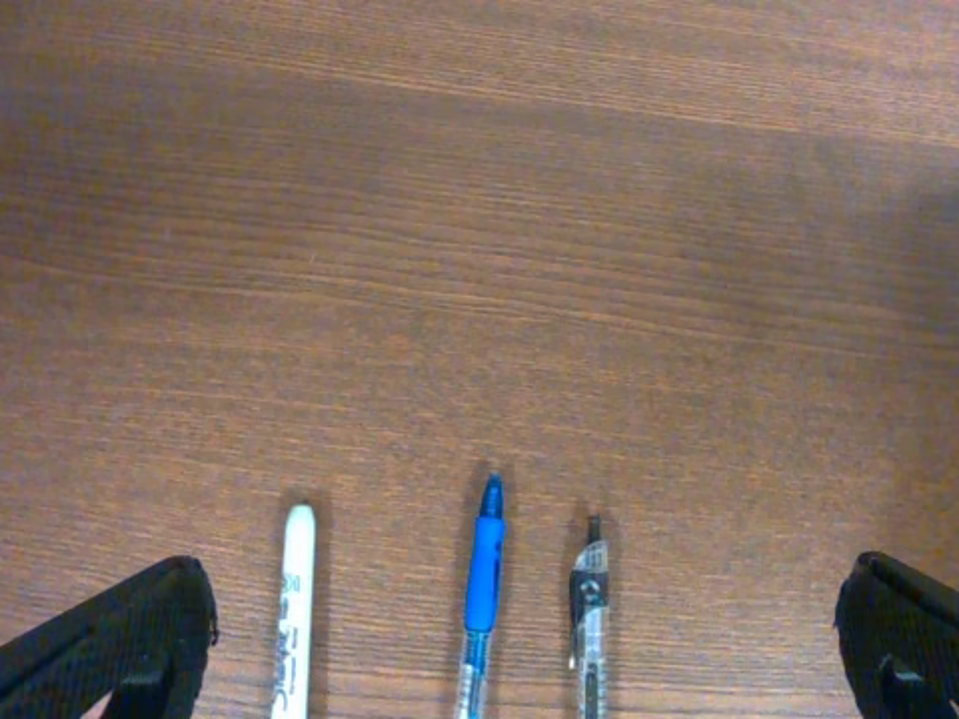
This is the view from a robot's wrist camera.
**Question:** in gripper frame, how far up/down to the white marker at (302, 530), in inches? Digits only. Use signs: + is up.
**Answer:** -3.6

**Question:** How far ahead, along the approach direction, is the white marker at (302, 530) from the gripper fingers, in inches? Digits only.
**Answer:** 4.7

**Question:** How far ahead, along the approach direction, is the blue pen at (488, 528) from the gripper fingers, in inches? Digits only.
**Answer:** 4.8

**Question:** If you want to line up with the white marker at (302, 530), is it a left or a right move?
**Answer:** left

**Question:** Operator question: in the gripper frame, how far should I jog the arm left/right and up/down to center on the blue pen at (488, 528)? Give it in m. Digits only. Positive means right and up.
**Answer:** [-0.018, -0.092]

